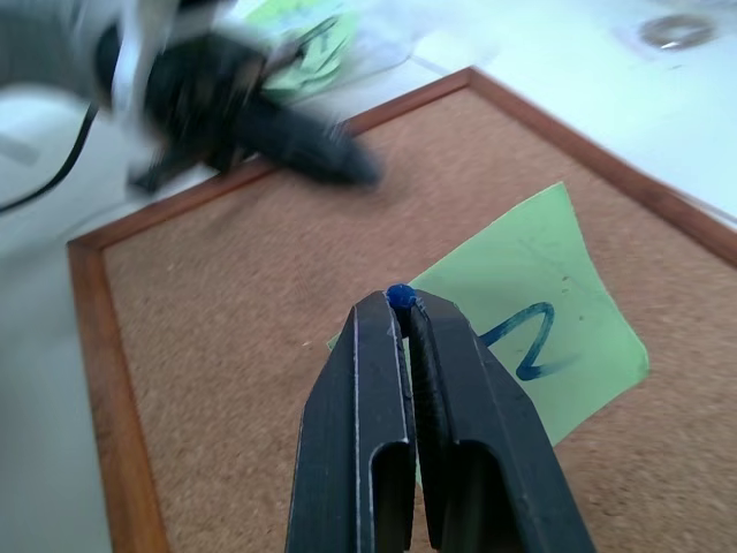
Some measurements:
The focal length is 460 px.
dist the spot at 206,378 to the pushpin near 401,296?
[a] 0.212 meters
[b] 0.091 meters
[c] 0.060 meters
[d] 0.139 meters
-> d
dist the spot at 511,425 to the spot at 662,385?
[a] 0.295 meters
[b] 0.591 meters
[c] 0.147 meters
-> c
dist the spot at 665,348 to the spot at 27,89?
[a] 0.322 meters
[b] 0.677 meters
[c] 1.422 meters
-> a
